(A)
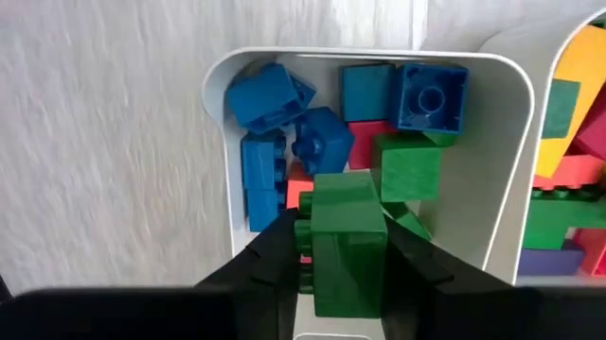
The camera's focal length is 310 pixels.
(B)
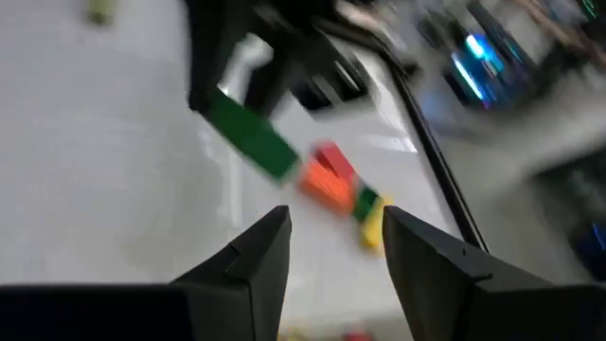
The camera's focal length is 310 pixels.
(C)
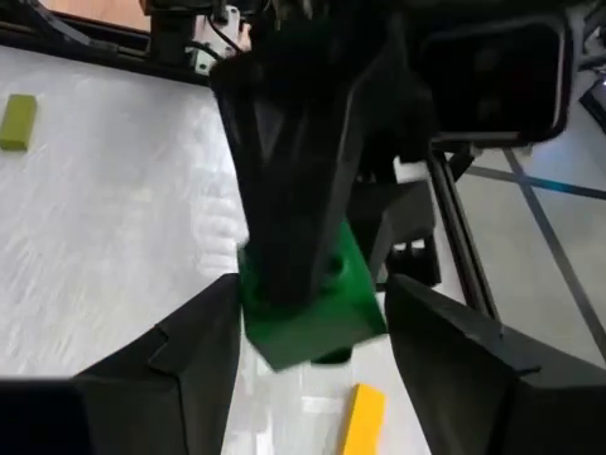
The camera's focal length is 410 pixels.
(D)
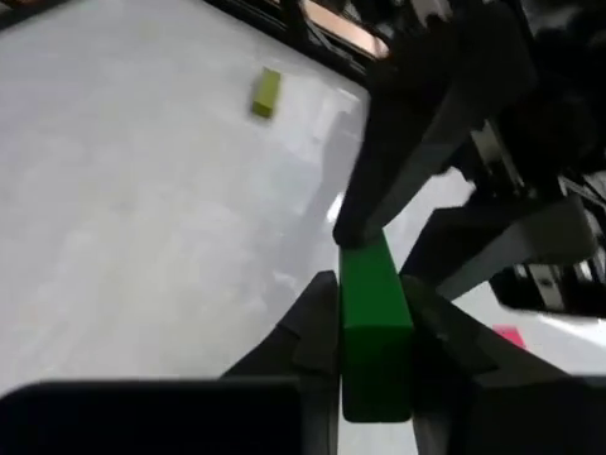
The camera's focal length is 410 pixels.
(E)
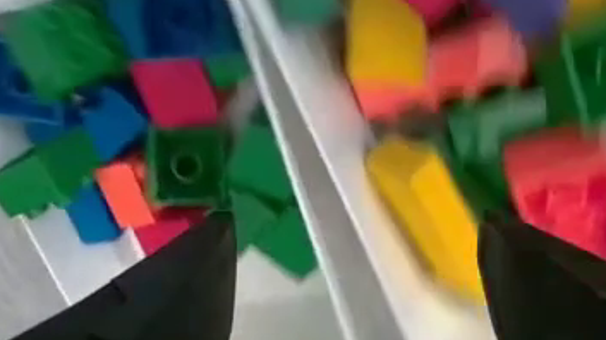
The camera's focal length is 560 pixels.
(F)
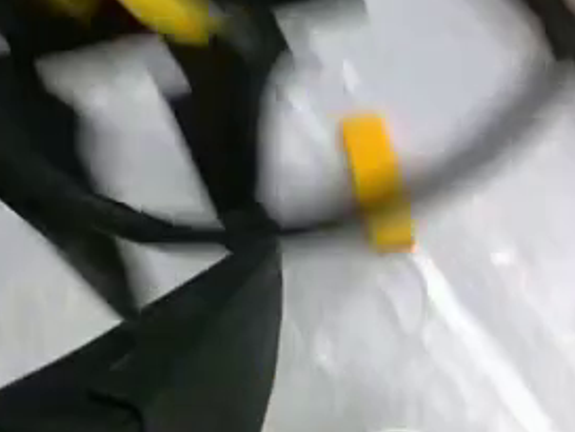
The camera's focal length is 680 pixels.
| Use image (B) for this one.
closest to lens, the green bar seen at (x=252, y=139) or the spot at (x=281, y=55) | The green bar seen at (x=252, y=139). |
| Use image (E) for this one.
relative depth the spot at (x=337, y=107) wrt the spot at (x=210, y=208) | -2.7 in. |
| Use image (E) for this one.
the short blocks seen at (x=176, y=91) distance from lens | 8.8 in. |
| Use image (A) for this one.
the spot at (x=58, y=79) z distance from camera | 8.3 in. |
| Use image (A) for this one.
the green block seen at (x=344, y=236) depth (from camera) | 3.1 in. |
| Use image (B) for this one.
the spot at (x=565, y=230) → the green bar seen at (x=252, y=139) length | 136.0 in. |
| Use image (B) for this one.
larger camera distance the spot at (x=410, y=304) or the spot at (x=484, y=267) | The spot at (x=410, y=304). |
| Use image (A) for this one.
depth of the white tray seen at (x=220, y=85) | 5.5 in. |
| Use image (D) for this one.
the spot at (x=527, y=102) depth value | 5.8 in. |
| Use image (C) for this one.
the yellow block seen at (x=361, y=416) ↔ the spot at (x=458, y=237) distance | 10.2 in. |
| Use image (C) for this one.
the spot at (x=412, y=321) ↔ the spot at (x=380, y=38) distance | 3.0 in. |
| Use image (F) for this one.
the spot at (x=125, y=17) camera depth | 8.0 in. |
